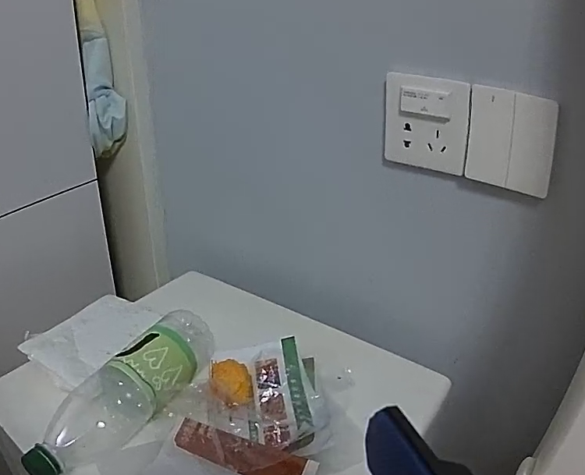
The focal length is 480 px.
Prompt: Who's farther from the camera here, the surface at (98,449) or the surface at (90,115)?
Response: The surface at (90,115)

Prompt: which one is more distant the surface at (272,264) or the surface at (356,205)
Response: The surface at (272,264)

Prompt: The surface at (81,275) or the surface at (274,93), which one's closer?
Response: The surface at (274,93)

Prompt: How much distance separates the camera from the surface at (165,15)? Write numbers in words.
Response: Twenty-three inches

